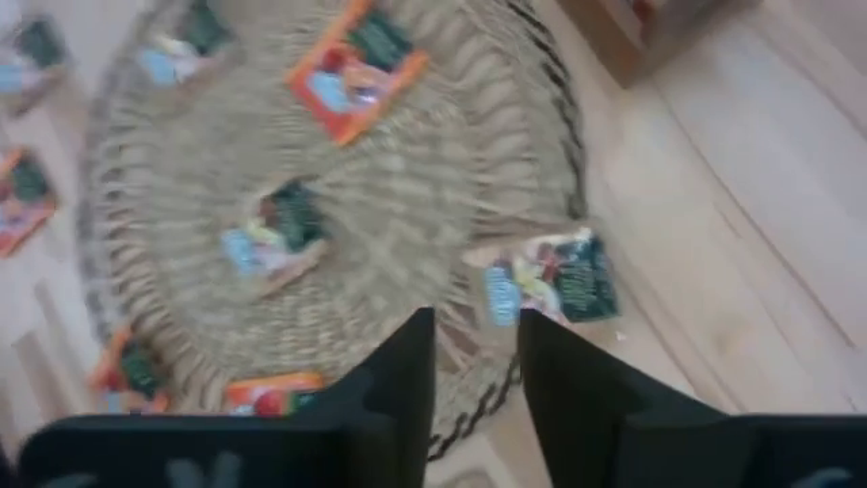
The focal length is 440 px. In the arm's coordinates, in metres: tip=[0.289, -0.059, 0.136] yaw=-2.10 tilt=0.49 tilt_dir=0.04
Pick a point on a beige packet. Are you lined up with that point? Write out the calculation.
Beige packet: pixel (550, 277)
Going straight down, the gripper lands at: (524, 293)
Offset right in the image ≈ 0.013 m
Offset up in the image ≈ 0.009 m
Image right, in the arm's axes = (cos(yaw), sin(yaw)) = (cos(-2.10), sin(-2.10)) = (-0.505, -0.863)
Image up, in the arm's axes = (-sin(yaw), cos(yaw)) = (0.863, -0.505)
Move = offset right × image right + offset up × image up = 0.013 × (-0.505, -0.863) + 0.009 × (0.863, -0.505) = (0.001, -0.016) m
Target = tip + move = (0.289, -0.059) + (0.001, -0.016) = (0.290, -0.075) m
Length of the move = √(0.001² + (-0.016)²) = 0.016 m
Lined up (within 0.02 m)? 0.016 < 0.02, so yes
